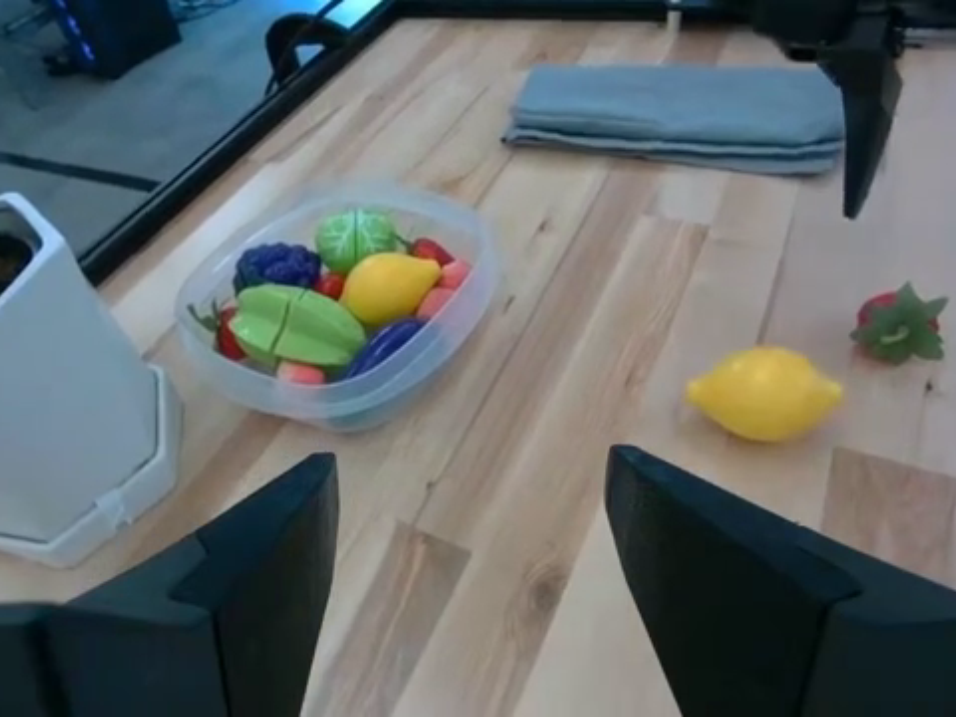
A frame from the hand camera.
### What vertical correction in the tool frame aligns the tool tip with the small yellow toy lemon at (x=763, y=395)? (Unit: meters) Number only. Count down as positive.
0.06

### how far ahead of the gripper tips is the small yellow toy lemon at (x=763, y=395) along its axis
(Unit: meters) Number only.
0.17

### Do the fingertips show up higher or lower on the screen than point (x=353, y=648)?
Higher.

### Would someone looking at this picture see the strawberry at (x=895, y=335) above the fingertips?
Yes.

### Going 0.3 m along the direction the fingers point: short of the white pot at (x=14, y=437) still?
No.

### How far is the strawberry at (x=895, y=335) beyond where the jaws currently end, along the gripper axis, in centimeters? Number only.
20

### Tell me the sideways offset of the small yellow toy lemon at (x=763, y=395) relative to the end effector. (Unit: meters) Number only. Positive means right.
0.15

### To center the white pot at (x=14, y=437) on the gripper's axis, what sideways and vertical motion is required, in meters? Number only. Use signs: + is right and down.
-0.18, 0.07

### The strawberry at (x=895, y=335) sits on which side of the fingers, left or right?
right

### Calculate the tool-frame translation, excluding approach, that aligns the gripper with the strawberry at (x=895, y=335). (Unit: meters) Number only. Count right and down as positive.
0.23, 0.04

